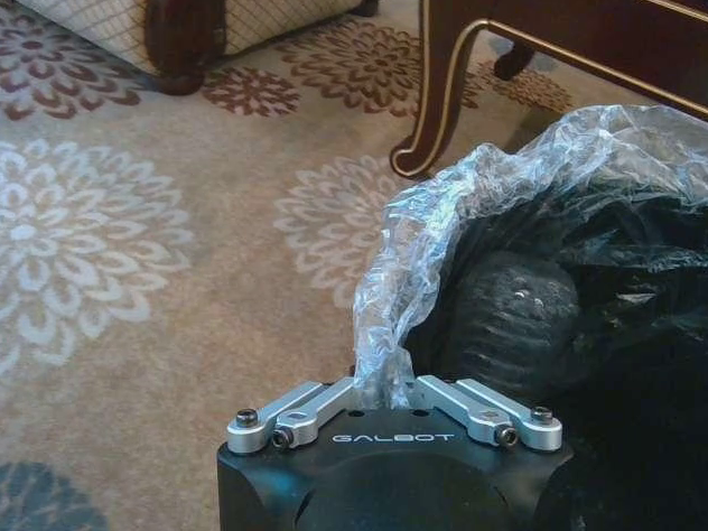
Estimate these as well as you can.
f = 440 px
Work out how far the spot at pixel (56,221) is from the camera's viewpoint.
Roughly 65.0 cm from the viewpoint.

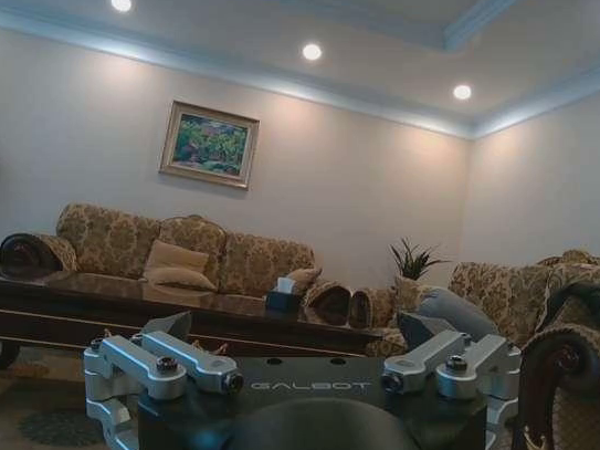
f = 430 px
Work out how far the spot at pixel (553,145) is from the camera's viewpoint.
Roughly 355.0 cm from the viewpoint.

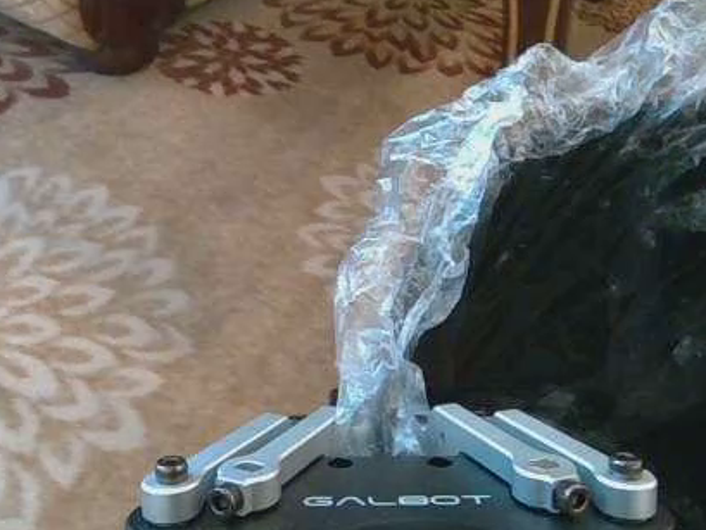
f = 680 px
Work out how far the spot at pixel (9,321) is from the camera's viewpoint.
Roughly 62.3 cm from the viewpoint.

